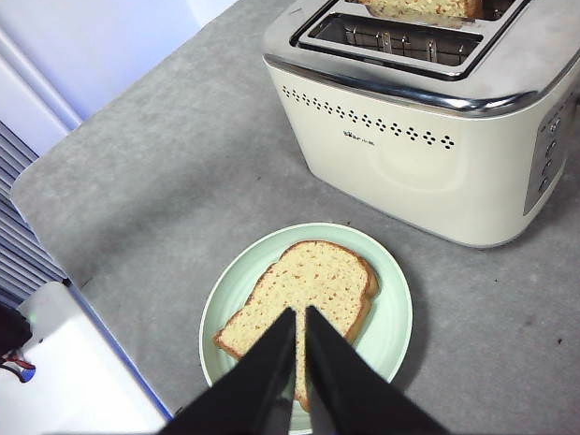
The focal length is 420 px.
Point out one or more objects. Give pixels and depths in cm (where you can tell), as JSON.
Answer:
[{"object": "blue-white panel", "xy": [29, 116]}, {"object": "white box", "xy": [75, 378], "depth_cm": 46.0}, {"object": "bread", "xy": [313, 274], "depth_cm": 41.0}, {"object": "toaster", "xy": [412, 163], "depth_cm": 33.5}]

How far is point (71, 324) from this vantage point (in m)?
0.505

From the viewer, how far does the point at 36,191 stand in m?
0.694

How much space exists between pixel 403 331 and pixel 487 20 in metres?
0.260

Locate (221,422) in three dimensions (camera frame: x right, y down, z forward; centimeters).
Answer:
(-1.1, 3.3, 6.9)

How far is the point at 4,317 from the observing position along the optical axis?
0.516 m

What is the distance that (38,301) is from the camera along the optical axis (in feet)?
1.789

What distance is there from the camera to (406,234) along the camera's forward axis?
42.9cm

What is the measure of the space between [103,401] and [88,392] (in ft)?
0.086

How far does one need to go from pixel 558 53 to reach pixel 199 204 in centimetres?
41.9

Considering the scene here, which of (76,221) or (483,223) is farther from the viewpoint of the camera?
(76,221)

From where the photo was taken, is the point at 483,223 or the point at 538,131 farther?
the point at 483,223

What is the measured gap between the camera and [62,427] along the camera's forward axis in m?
0.430

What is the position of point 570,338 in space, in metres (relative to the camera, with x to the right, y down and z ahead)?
(0.218, 0.094, 0.326)

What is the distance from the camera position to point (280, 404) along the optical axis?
8.8cm

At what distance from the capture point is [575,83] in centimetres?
28.3

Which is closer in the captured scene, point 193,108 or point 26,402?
point 26,402

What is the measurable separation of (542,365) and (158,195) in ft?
1.584
